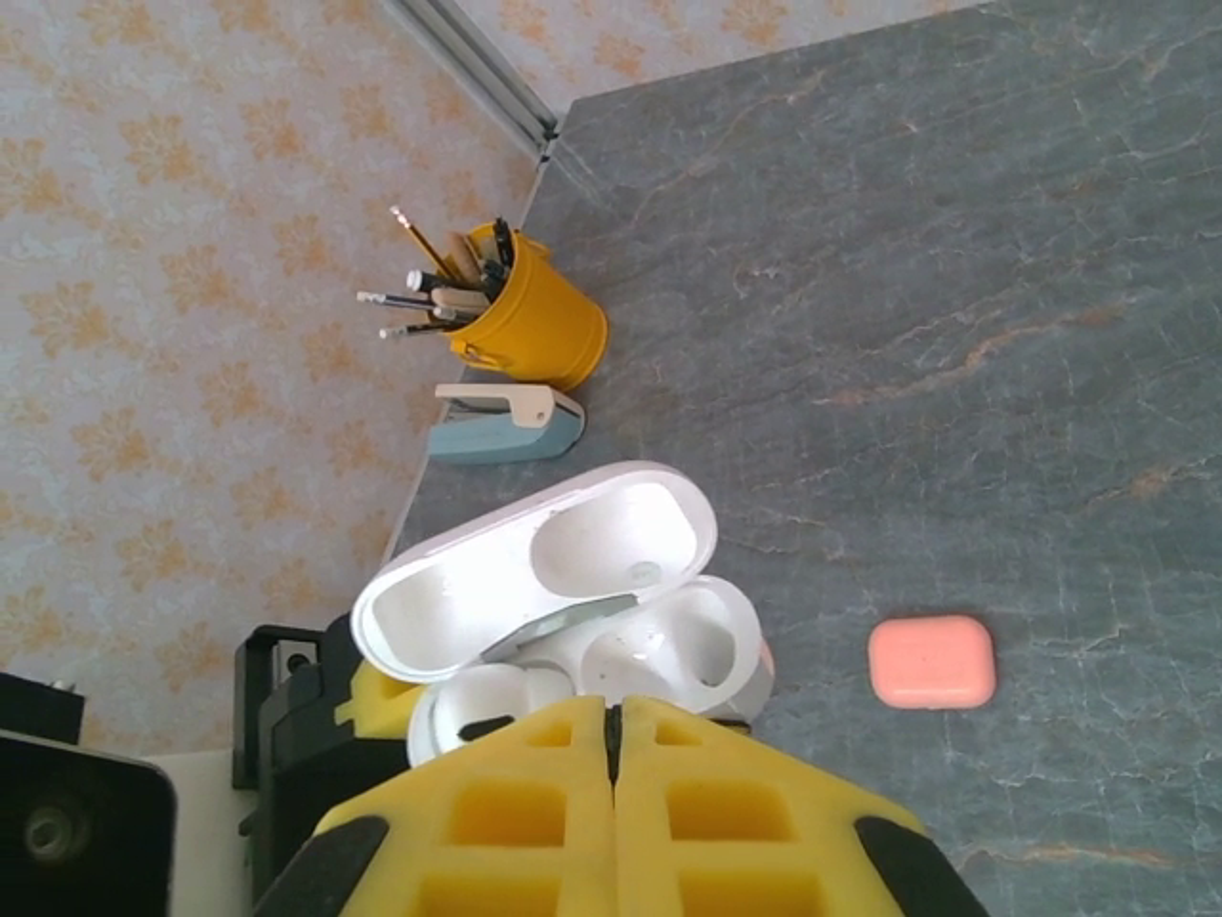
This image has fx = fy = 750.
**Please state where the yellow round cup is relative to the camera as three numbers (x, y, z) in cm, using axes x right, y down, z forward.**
[-5.8, -8.9, 56.2]

